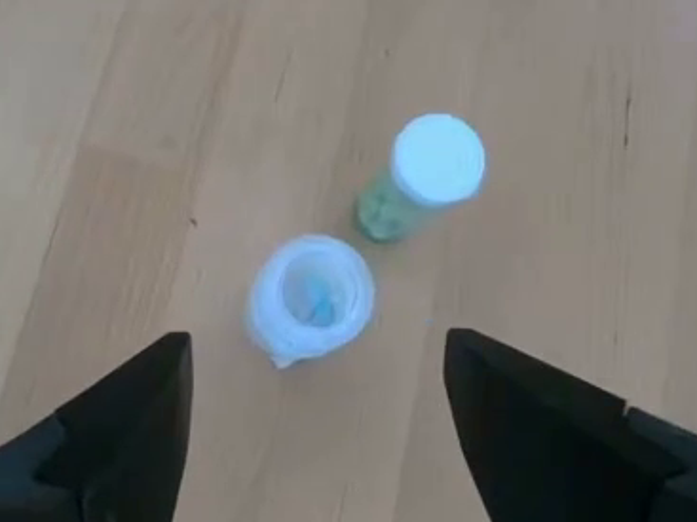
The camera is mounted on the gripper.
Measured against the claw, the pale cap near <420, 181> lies right.
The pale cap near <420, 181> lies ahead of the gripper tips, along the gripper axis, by 7 centimeters.
